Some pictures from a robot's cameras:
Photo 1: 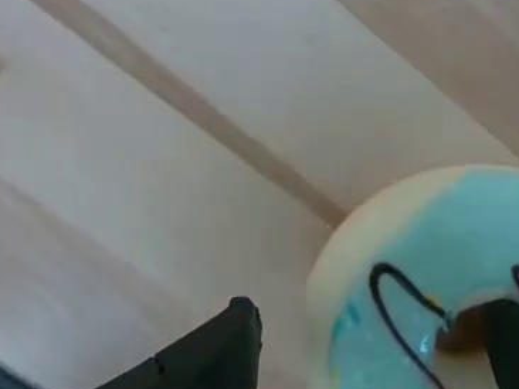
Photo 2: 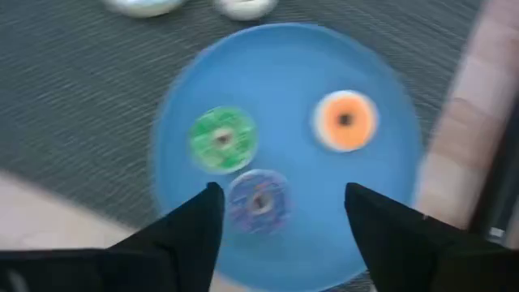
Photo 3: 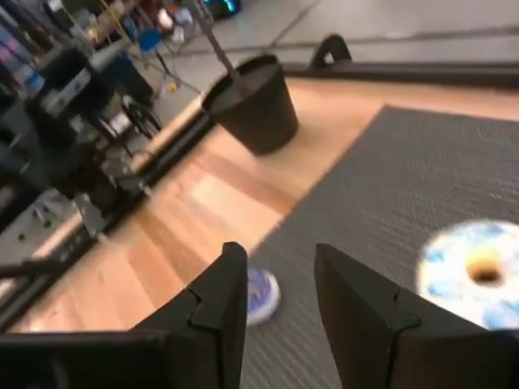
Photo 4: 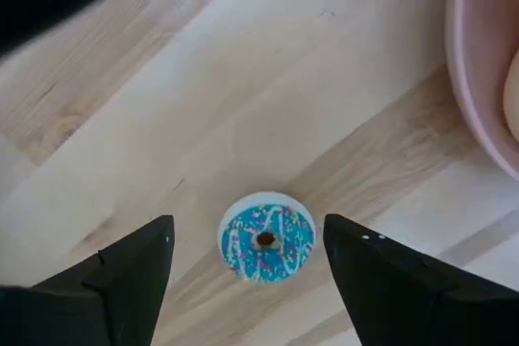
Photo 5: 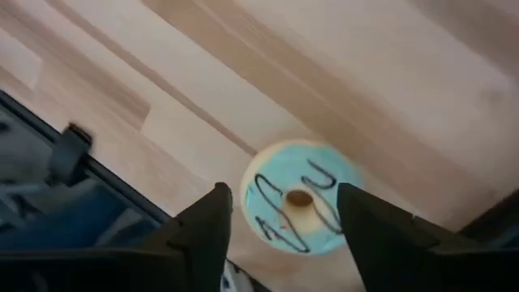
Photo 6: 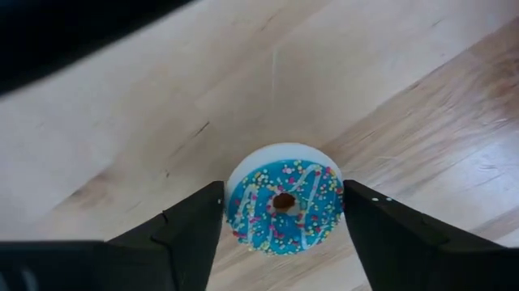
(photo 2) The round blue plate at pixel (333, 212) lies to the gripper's right.
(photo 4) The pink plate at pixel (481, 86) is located 116 mm from the end effector's fingertips.
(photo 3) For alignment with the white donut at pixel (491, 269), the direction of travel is right.
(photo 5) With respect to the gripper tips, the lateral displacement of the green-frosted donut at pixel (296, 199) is 13 mm right.
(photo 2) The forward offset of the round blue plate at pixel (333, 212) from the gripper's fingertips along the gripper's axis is 85 mm.
